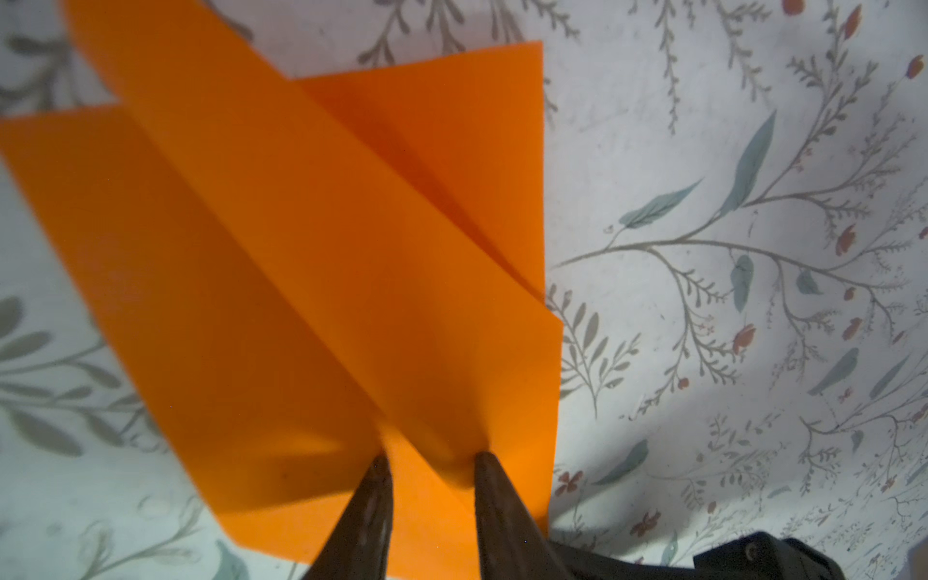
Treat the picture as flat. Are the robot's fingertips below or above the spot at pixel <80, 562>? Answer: above
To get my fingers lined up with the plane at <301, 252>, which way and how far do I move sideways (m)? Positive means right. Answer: -0.027
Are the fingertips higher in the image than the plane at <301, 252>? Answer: no
